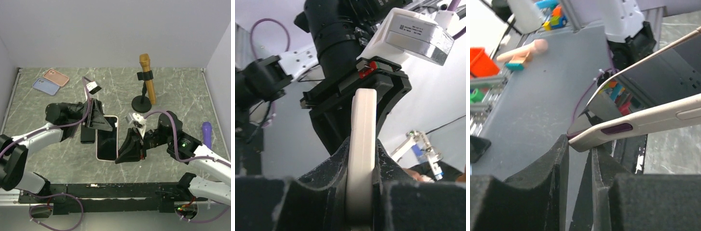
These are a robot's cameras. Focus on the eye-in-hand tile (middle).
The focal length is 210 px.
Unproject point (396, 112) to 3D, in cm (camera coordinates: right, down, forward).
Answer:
(40.7, -2.8, 182.0)

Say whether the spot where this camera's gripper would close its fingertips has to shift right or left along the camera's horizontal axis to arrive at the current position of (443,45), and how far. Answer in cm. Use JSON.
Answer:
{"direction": "right", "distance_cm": 6.2}

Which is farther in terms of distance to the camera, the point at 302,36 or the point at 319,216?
the point at 302,36

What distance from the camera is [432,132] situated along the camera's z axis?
2.485m

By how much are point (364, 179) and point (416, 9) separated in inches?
30.36

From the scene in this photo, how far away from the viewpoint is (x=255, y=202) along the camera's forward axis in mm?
34

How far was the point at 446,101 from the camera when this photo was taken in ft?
6.251

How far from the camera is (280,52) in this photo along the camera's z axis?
2.580 feet

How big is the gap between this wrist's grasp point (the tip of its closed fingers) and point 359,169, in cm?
6.2

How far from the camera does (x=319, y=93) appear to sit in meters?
0.217

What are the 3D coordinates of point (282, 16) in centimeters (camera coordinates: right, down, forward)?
(-21.0, -31.1, 67.7)

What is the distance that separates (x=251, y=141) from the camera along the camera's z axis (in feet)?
1.641

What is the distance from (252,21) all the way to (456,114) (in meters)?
2.255

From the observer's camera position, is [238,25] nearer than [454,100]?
Yes

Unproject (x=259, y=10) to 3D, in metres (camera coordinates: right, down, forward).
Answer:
(-0.268, -0.312, 0.647)

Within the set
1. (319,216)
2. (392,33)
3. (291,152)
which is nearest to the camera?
(319,216)

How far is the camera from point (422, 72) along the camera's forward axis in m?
1.384

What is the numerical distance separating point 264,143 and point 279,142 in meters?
0.057

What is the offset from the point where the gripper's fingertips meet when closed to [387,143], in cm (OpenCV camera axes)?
(43.2, 31.3, 226.6)

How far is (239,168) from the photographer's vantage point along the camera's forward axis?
0.443 meters

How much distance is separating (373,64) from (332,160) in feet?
0.354

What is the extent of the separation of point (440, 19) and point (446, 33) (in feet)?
0.047

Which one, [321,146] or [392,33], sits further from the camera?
[321,146]

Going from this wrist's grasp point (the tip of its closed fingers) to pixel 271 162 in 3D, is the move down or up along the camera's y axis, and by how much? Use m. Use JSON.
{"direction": "down", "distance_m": 0.095}

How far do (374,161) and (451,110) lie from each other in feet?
7.533

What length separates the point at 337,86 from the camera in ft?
0.685

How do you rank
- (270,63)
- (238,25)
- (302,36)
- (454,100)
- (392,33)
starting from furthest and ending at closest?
(454,100) > (302,36) > (238,25) > (270,63) > (392,33)
